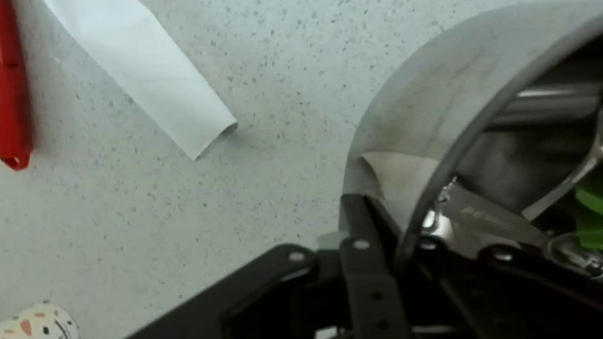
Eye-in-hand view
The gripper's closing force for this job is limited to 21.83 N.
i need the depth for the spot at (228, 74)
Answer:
32.9 cm
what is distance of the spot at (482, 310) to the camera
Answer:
9.3 cm
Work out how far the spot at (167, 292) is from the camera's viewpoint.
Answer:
40.1 cm
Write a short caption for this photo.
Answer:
A black gripper reaches to the edge of a metal container on a speckled surface.
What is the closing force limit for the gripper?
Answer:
21.83 N
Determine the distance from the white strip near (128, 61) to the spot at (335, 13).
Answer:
14.1 cm
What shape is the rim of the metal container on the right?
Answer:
Round and curved
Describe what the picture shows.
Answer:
A pale speckled surface holds a metal container with shiny items and something green inside, with a black gripper at its edge, a white strip, a red object and a patterned item partly in view.
